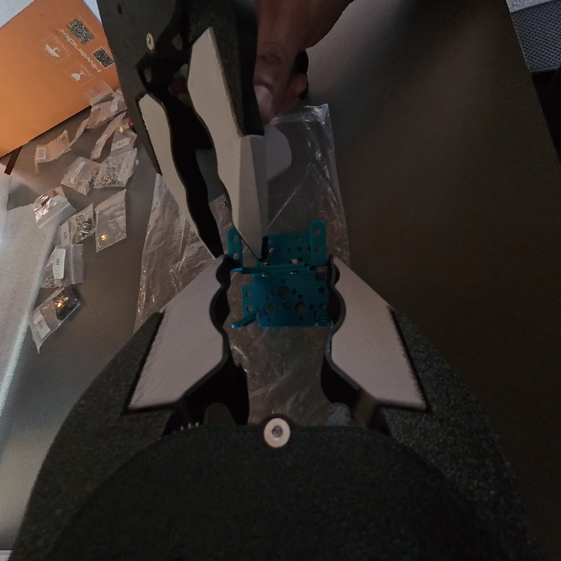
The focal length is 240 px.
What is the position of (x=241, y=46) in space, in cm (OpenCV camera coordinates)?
(-1.5, -9.2, 9.3)

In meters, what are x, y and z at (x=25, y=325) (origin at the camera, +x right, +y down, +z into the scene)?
(-0.253, 0.045, 0.234)

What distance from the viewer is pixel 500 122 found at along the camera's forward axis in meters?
0.150

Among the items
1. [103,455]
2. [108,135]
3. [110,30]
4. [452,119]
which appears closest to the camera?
[103,455]

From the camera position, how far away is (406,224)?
15.1 centimetres

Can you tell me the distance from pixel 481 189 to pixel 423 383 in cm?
14.1

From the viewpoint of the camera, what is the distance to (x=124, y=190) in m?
0.246

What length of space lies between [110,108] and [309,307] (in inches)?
13.73

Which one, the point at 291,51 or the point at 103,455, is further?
the point at 291,51

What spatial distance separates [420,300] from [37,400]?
1.028ft

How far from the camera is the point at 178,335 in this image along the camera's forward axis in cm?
8.0

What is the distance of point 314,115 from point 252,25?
4.51 inches

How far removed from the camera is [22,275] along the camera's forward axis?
253 millimetres

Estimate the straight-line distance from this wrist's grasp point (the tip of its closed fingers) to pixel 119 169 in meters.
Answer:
0.232

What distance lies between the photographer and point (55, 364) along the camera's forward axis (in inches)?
8.24

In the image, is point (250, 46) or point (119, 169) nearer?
point (250, 46)

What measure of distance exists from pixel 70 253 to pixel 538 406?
0.362 meters

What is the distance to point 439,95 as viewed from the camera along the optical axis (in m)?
0.168

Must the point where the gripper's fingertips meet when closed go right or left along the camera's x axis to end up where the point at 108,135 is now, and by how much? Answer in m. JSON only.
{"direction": "left", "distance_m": 0.197}

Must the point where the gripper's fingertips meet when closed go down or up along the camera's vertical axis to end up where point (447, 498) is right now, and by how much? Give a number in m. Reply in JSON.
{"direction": "down", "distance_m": 0.054}

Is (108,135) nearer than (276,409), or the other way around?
(276,409)

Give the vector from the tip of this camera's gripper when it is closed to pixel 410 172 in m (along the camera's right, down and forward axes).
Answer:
(0.088, -0.059, 0.007)

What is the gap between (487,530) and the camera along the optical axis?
39 millimetres

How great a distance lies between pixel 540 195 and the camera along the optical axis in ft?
0.436

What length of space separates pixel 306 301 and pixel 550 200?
147mm

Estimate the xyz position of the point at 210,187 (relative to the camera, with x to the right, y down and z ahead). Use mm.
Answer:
(-49, -65, 164)

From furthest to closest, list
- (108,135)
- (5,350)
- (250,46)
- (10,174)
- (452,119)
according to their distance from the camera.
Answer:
(10,174)
(108,135)
(5,350)
(452,119)
(250,46)
